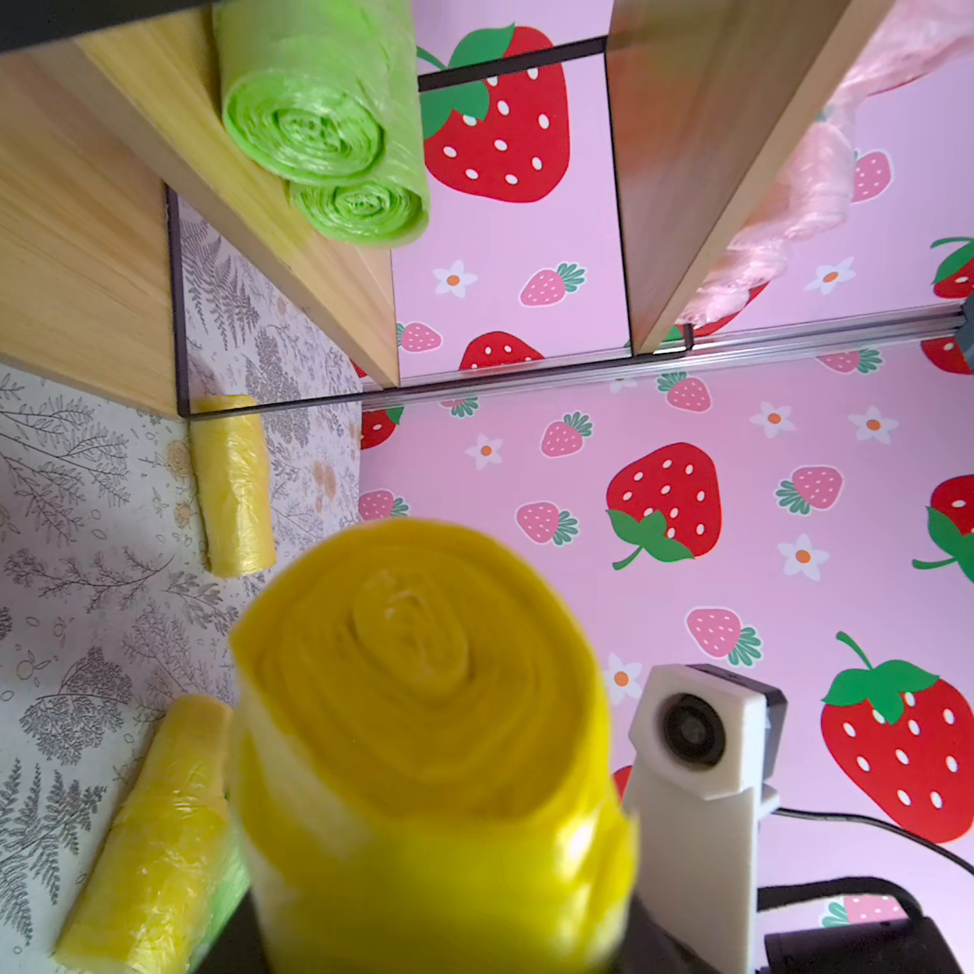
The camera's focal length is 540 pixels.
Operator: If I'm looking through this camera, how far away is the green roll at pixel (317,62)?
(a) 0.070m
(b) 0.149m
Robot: b
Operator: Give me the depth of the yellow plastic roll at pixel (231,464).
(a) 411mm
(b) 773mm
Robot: a
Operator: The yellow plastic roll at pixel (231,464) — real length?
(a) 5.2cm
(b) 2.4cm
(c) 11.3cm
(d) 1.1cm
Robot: c
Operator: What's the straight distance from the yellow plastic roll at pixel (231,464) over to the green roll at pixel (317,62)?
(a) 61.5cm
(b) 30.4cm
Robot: b
